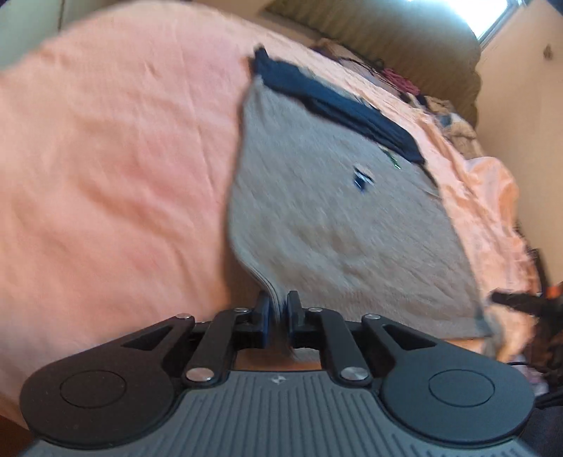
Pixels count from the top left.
<question>The point at (455, 276) vs the pink bed near (106, 158): is the first one nearer the camera? Answer yes or no.</question>
<answer>No</answer>
<question>does the camera sit more than 270 cm from the point at (450, 131)
Answer yes or no.</question>
<answer>No</answer>
<question>Need depth of the grey sweater near (338, 218) from the camera. Answer in cm. No need to be exact. Number only.</question>
<answer>26</answer>
<question>How far from the camera would you say the point at (102, 41) is in cm? No need to be exact. Number only.</question>
<answer>25</answer>
<question>Measure the grey sweater near (338, 218) to the pink bed near (106, 158), straight line. Answer in cm. No need to be exact. Number only.</question>
<answer>22</answer>
<question>Depth reading at the point at (124, 262) in cm? No need to be exact. Number only.</question>
<answer>15</answer>
<question>Along the viewing direction, how far away is the point at (479, 293) in cm? No need to be exact. Number only.</question>
<answer>35</answer>
